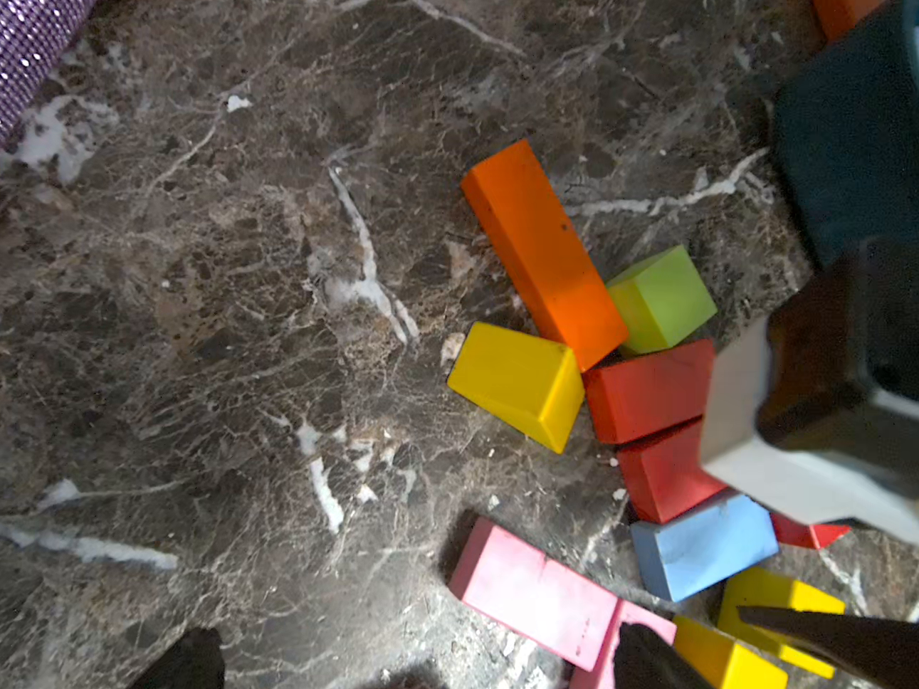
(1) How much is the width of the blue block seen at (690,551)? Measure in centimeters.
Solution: 3.0 cm
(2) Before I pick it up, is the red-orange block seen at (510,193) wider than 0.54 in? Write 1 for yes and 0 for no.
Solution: 1
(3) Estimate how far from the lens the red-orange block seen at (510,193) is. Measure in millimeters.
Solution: 191 mm
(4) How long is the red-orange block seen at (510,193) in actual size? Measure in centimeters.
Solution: 8.7 cm
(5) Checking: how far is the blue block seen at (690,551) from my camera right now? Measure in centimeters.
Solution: 19.4 cm
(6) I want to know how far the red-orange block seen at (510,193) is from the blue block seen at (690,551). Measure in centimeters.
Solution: 15.4 cm
